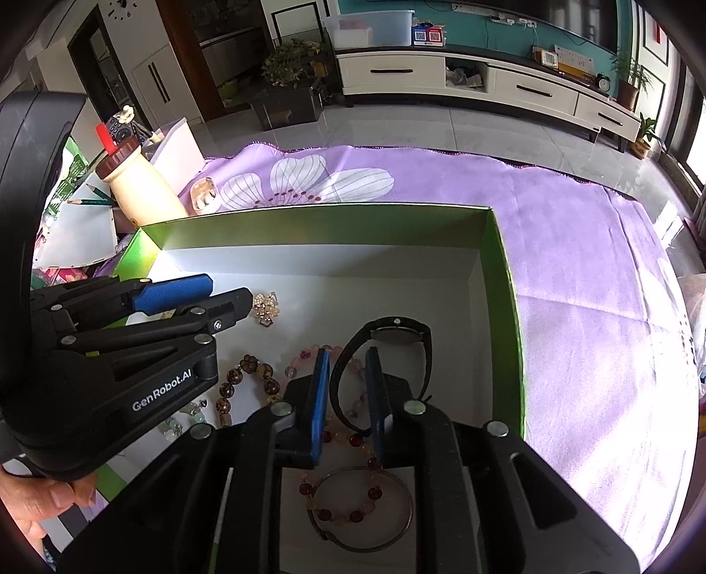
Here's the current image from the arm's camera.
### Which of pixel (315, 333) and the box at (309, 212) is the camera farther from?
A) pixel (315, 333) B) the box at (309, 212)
A

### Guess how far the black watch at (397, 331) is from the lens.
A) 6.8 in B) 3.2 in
A

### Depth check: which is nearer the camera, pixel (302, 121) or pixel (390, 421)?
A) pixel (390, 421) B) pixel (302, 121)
A

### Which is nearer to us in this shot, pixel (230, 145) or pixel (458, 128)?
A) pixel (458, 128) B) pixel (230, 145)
A

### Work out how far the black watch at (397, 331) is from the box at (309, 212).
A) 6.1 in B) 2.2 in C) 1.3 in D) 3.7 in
D

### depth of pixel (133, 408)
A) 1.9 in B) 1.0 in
A

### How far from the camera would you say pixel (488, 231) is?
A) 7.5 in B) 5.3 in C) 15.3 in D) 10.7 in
B

